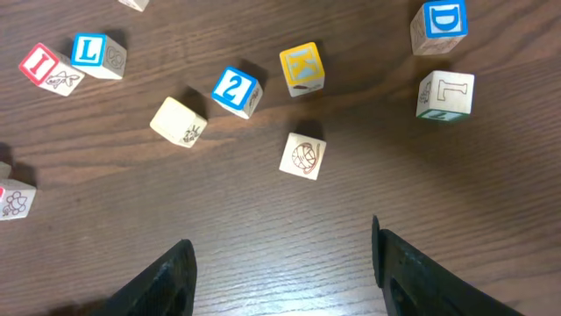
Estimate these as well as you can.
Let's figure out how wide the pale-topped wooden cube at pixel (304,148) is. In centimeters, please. Around 3.0 centimetres.
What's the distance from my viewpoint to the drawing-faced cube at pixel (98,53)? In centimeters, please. Around 24.6 centimetres.
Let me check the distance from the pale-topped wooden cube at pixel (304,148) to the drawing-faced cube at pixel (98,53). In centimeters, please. Around 19.8 centimetres.
